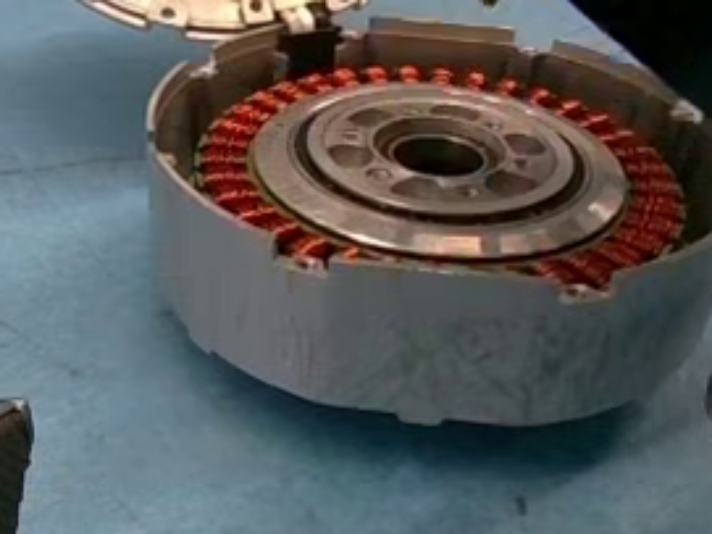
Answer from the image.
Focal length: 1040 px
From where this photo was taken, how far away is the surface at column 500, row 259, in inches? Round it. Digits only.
6
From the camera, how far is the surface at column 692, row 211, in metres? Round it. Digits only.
0.17
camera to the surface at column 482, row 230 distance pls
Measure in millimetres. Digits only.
157
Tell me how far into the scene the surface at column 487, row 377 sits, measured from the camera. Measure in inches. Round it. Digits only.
6
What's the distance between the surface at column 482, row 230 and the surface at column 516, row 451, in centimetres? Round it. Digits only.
3
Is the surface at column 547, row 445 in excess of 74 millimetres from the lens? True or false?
true
